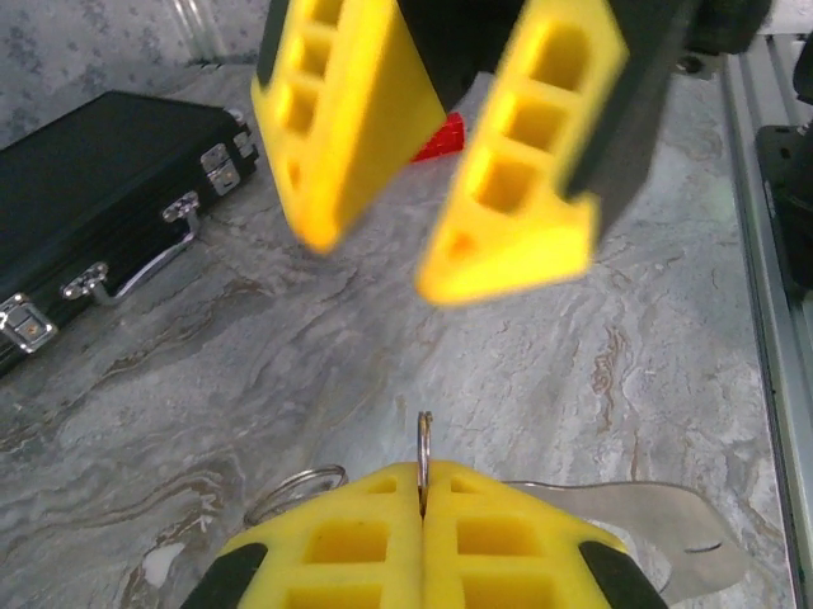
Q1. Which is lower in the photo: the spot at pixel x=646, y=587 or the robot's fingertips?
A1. In the photo, the spot at pixel x=646, y=587 appears lower than the robot's fingertips.

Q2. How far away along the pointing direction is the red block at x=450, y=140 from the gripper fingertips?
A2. Approx. 420 mm.

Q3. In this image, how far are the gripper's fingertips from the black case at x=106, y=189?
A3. 399 mm, roughly.

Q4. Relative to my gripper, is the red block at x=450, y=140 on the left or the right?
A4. From what I can see, right.

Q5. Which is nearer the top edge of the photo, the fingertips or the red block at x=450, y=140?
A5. The red block at x=450, y=140 is closer to the top edge than the fingertips.

